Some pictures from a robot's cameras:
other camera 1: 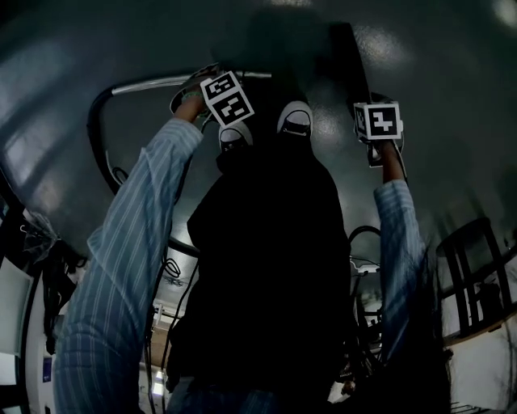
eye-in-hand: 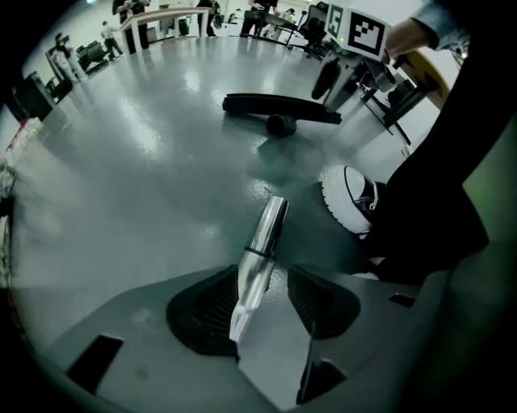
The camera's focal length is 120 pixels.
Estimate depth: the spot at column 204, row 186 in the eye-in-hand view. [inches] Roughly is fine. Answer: 8
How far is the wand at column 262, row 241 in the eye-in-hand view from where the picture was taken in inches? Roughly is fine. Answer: 6
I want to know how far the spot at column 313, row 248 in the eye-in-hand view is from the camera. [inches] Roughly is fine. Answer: 8
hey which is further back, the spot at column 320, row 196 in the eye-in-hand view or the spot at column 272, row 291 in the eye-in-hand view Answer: spot at column 320, row 196 in the eye-in-hand view
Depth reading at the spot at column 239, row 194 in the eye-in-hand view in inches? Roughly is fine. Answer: 8
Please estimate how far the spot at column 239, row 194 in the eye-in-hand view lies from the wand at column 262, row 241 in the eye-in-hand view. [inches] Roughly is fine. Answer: 3
